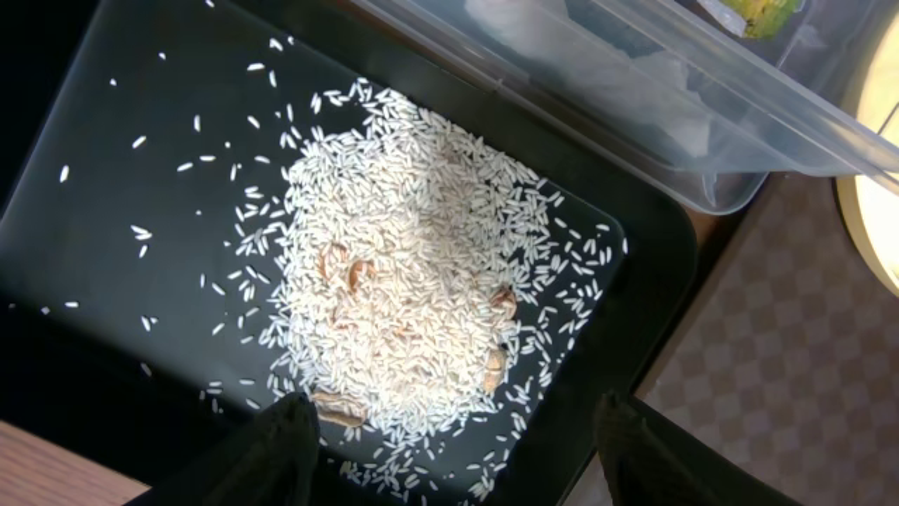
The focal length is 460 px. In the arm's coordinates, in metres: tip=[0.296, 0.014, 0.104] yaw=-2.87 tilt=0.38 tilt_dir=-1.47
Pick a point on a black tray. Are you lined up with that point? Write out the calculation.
Black tray: at (70, 217)
Spot straight below the gripper: (434, 309)
Error right in the picture ≈ -0.156 m
Error up in the picture ≈ 0.038 m
Picture right, in the arm's axes = (cos(yaw), sin(yaw)) = (cos(-2.87), sin(-2.87)) = (-0.963, -0.268)
Picture up, in the arm's axes = (-sin(yaw), cos(yaw)) = (0.268, -0.963)
Move = error right × picture right + error up × picture up = -0.156 × (-0.963, -0.268) + 0.038 × (0.268, -0.963) = (0.160, 0.005) m
New position = tip + move = (0.296, 0.014) + (0.160, 0.005) = (0.456, 0.019) m
Distance to move = √(0.160² + 0.005²) = 0.160 m
Lined up (within 0.02 m)? 0.160 ≥ 0.02, so no
